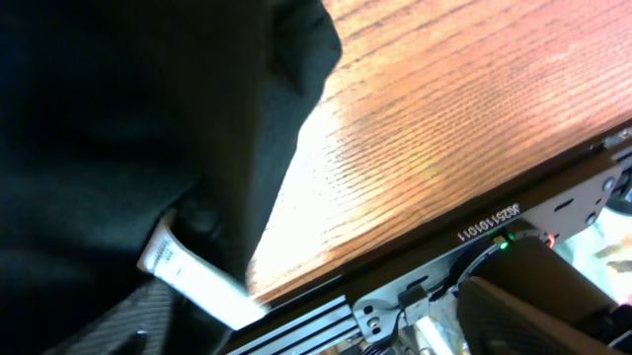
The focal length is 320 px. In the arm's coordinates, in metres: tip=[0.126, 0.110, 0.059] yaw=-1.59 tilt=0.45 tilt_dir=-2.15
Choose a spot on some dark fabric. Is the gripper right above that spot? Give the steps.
Dark fabric: at (161, 90)
Going straight down, the gripper lands at: (260, 174)
Offset right in the image ≈ -0.030 m
Offset up in the image ≈ 0.042 m
Image right, in the arm's axes = (cos(yaw), sin(yaw)) = (cos(-1.59), sin(-1.59)) = (-0.019, -1.000)
Image up, in the arm's axes = (-sin(yaw), cos(yaw)) = (1.000, -0.019)
Move = offset right * image right + offset up * image up = -0.030 * (-0.019, -1.000) + 0.042 * (1.000, -0.019) = (0.043, 0.029) m
Goal = tip + move = (0.126, 0.110) + (0.043, 0.029) = (0.169, 0.139) m
Distance to move = sqrt(0.043^2 + 0.029^2) = 0.052 m
Lined up (within 0.02 m)? 0.052 >= 0.02, so no
